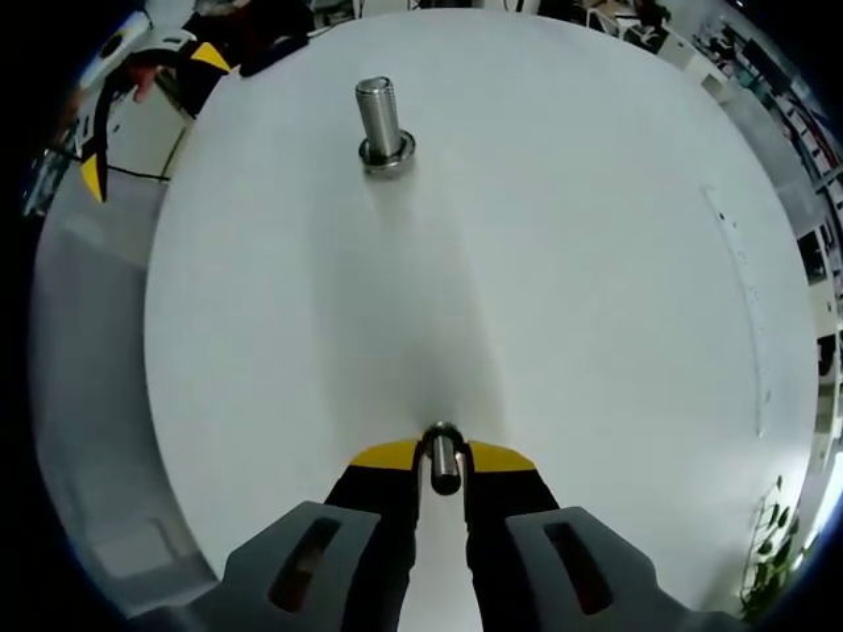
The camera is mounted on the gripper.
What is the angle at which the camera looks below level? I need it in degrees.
79
